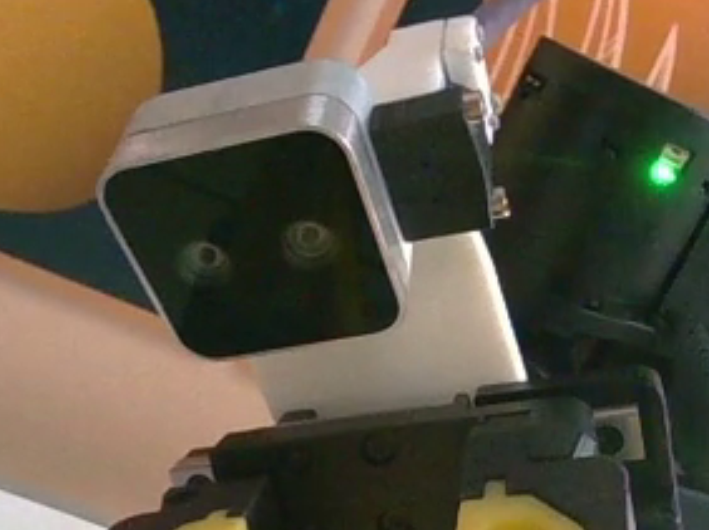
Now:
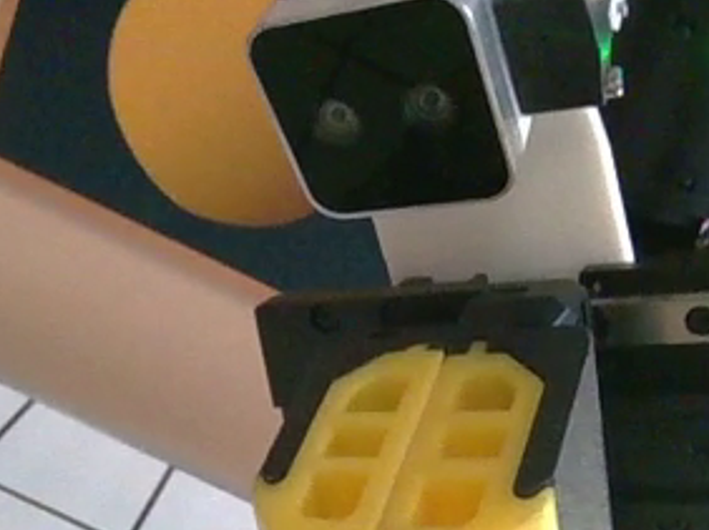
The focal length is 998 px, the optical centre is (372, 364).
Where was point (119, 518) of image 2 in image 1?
out of view
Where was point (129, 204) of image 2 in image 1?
out of view
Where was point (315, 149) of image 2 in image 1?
moved
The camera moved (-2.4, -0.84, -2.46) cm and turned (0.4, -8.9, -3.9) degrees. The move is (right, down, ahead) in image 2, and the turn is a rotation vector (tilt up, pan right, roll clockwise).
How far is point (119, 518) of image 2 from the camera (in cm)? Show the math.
In image 1: out of view, so can't triangulate
Depth by eye: about 58.9 cm
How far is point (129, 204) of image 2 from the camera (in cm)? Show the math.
In image 1: out of view, so can't triangulate
Depth by eye: about 68.1 cm
